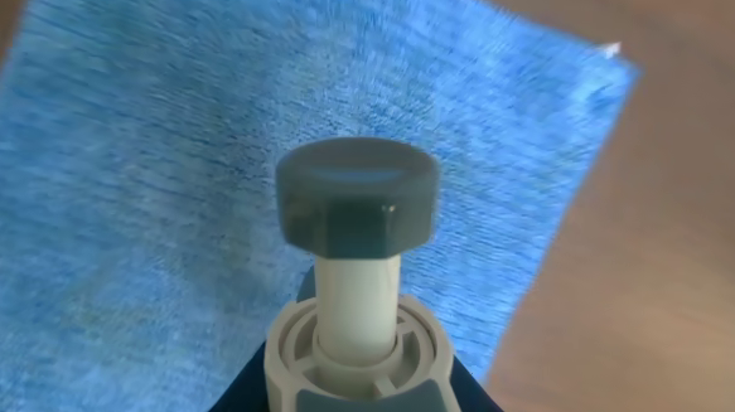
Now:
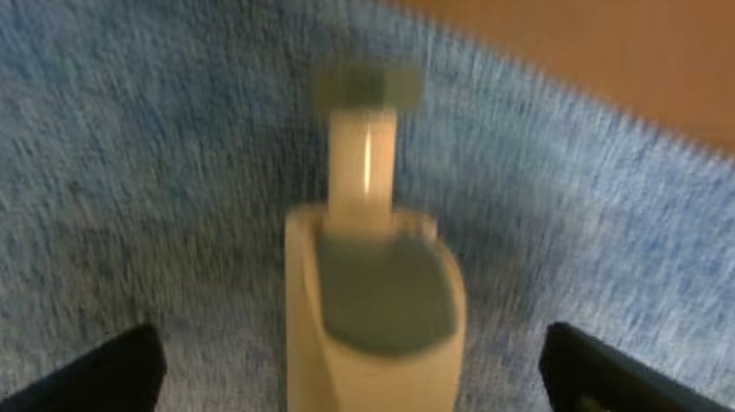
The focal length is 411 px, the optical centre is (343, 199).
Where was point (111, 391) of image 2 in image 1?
on the gripper
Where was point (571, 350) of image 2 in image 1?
on the gripper
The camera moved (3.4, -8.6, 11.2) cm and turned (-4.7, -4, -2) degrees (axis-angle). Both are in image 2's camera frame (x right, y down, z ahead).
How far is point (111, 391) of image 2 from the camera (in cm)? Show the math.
Match in image 1: it moves with the camera, so can't triangulate
Depth by eye ~ 8.2 cm
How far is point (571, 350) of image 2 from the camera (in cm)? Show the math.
Match in image 1: it moves with the camera, so can't triangulate
Depth by eye ~ 8.1 cm
